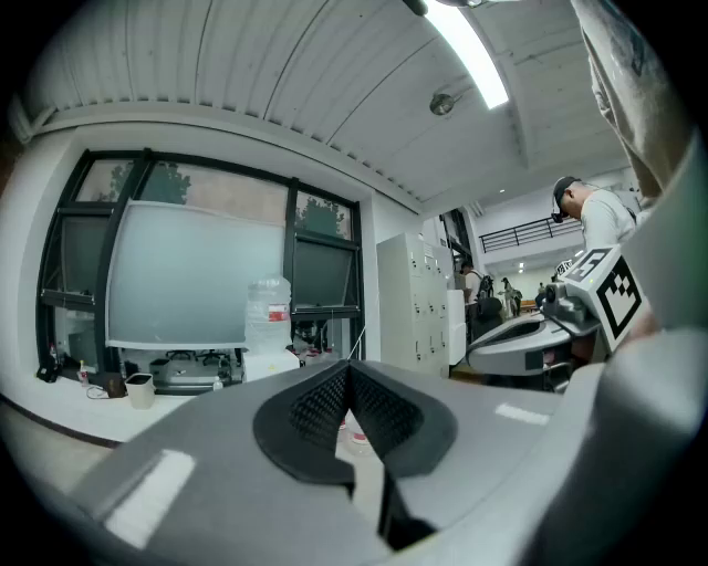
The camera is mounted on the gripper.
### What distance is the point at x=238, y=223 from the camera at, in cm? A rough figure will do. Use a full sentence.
In this image, the depth of the point at x=238, y=223 is roughly 141 cm.

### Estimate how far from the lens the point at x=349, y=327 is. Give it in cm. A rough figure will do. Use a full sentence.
The distance between the lens and the point at x=349, y=327 is 220 cm.

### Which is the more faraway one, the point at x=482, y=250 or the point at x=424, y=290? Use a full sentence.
Of the pair the point at x=482, y=250 and the point at x=424, y=290, the one farther out is the point at x=482, y=250.

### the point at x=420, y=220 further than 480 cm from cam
no

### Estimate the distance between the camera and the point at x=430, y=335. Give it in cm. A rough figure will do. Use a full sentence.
Relative to the camera, the point at x=430, y=335 sits at a depth of 167 cm.

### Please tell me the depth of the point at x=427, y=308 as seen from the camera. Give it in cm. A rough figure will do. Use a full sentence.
The depth of the point at x=427, y=308 is 170 cm.

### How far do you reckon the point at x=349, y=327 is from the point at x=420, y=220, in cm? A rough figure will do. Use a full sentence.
The point at x=349, y=327 and the point at x=420, y=220 sit about 240 cm from each other.

